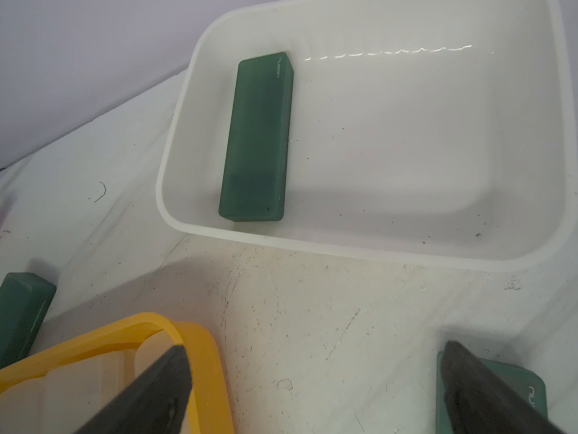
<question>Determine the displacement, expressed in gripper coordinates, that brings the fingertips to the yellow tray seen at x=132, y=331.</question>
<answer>left: 16.9 cm / down: 12.5 cm / forward: 11.3 cm</answer>
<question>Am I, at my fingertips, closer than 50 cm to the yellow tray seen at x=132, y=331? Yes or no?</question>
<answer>yes</answer>
